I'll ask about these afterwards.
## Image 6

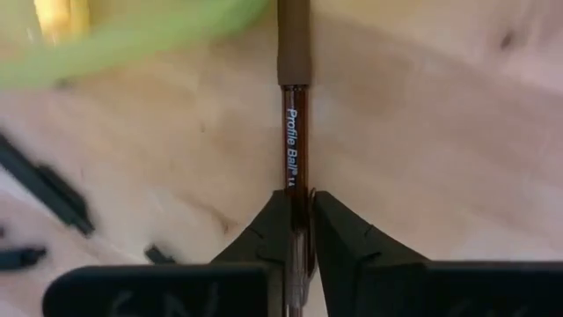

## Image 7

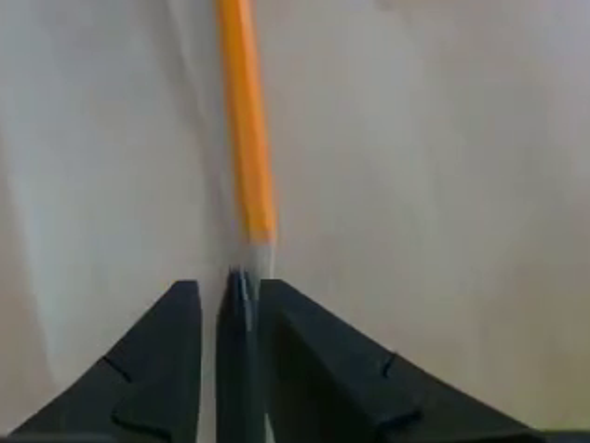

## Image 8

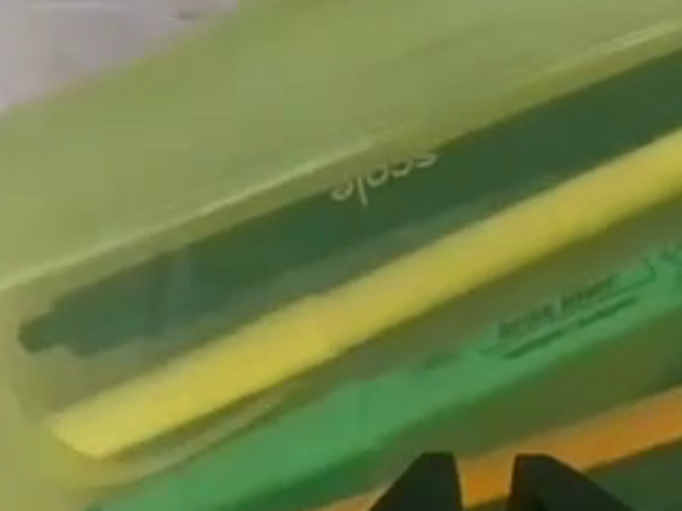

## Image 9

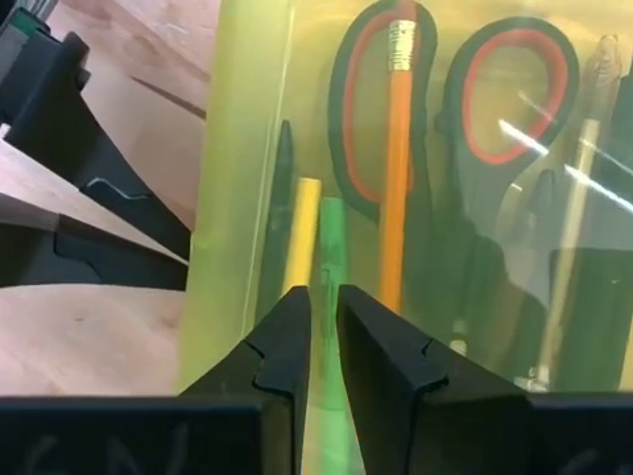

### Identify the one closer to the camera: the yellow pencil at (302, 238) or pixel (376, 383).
pixel (376, 383)

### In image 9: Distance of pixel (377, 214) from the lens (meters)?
~0.140 meters

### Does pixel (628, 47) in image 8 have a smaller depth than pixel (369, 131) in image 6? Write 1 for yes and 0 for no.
0

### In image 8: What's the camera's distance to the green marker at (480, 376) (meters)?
~0.130 meters

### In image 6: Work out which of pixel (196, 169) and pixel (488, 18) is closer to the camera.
pixel (488, 18)

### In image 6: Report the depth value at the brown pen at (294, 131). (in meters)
~0.092 meters

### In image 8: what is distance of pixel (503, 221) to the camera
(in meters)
~0.127 meters

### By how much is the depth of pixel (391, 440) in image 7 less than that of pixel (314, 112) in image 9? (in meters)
0.083 meters

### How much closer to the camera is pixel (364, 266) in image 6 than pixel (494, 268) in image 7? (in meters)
0.072 meters

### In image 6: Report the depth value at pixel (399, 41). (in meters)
~0.088 meters

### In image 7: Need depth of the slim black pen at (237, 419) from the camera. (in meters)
~0.125 meters

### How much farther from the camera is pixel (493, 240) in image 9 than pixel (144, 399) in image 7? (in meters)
0.074 meters

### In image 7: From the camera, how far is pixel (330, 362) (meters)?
~0.077 meters

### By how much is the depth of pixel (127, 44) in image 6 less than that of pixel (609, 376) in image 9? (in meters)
0.030 meters

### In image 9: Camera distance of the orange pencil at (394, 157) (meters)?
~0.139 meters

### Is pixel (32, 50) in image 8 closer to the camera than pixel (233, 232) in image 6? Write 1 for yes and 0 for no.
0

